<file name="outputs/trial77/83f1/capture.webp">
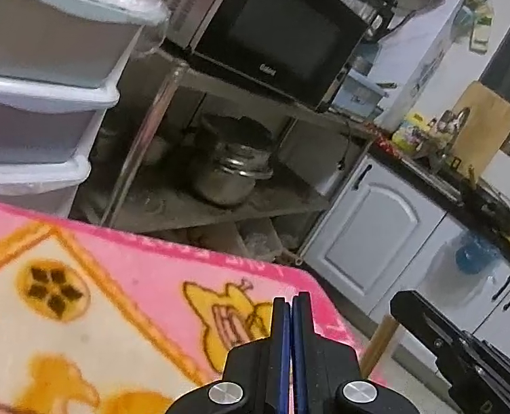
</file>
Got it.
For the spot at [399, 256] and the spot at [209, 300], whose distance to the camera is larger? The spot at [399, 256]
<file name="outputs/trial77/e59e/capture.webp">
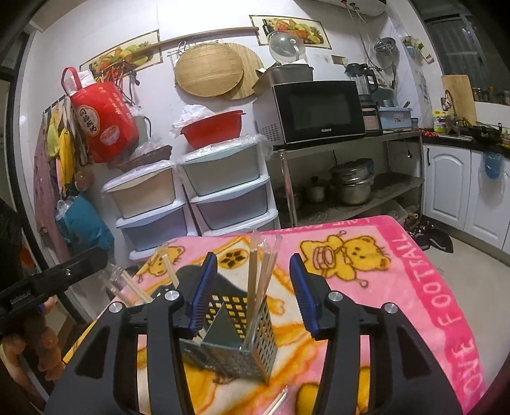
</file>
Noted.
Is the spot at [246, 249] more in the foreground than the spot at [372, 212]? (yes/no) Yes
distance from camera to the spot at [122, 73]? 0.73 m
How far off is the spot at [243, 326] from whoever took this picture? 0.24 m
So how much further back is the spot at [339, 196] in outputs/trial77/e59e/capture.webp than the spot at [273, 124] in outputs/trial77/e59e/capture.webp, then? 0.19 m
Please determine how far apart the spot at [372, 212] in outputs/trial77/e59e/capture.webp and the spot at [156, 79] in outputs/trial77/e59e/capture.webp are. 1.50 m
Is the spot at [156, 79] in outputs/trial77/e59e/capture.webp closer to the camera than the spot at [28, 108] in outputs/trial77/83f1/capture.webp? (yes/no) No
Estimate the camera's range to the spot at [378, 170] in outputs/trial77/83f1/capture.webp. 1.69 m
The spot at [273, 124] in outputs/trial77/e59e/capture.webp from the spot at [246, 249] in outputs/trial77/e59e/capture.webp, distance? 0.55 m
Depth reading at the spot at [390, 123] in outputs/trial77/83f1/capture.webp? 2.03 m
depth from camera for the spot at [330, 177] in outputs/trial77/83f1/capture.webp 1.80 m
